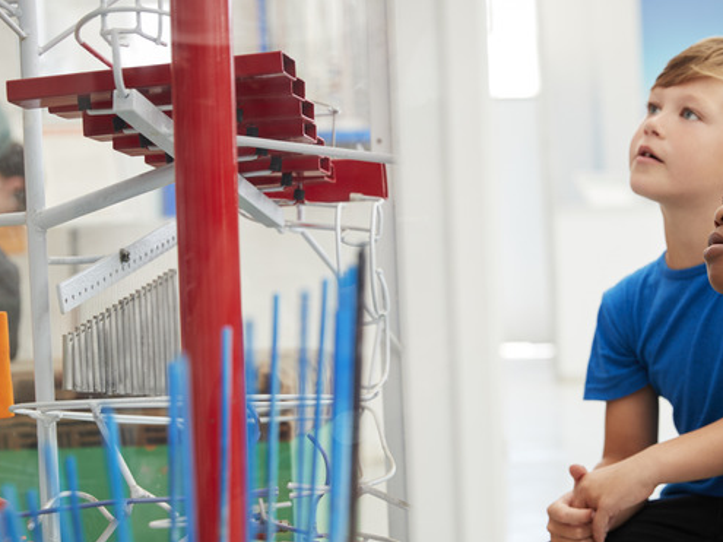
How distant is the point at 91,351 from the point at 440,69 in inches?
17.1

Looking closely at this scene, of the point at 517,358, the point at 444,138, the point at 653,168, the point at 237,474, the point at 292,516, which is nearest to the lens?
the point at 237,474

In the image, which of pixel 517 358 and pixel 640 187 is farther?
pixel 517 358

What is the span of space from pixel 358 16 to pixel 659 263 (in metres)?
0.52

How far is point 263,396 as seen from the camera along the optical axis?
2.62ft

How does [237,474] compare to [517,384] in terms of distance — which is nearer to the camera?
[237,474]

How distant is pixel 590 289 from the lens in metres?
4.61

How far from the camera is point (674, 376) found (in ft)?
3.80

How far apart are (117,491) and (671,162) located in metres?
0.86

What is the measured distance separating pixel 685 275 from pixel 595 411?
8.59 ft

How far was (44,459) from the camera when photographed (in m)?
0.93

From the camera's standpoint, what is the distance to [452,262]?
0.62 metres

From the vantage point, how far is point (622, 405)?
1.22 meters

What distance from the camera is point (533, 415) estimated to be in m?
3.67

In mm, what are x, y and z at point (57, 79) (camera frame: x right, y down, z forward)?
(-207, -131, 709)

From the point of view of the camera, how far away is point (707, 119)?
3.73ft

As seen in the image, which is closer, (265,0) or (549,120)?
(265,0)

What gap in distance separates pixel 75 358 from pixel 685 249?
0.71m

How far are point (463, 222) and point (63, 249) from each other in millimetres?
738

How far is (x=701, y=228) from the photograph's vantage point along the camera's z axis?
115cm

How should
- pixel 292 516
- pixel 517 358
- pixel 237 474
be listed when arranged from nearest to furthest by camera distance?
pixel 237 474 < pixel 292 516 < pixel 517 358

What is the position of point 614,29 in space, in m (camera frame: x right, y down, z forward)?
(1.31, -1.25, 5.12)

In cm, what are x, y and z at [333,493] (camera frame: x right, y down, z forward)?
(-1, 10, 45)
